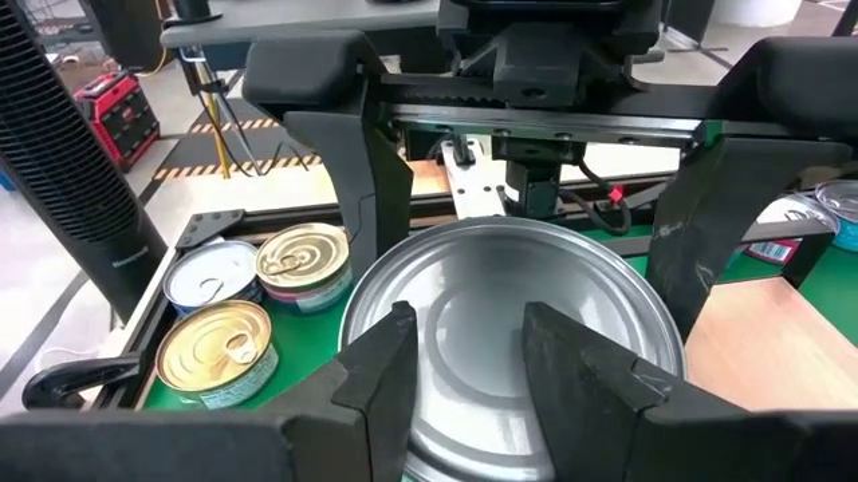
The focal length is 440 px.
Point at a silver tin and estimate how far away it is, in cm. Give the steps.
Position in the image: (209, 279)
Opposite edges: (164, 286), (254, 269)
Size in the image = sqrt((254 - 164)^2 + (286 - 269)^2) = 92 px
Real size ≈ 6.8 cm
Depth = focal length * real size / size in the image = 440 * 6.8 / 92 = 32.5 cm
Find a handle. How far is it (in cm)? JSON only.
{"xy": [51, 388], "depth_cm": 27.9}
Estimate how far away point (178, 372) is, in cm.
27.3
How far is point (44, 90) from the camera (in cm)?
63.9
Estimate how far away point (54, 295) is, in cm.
146.2
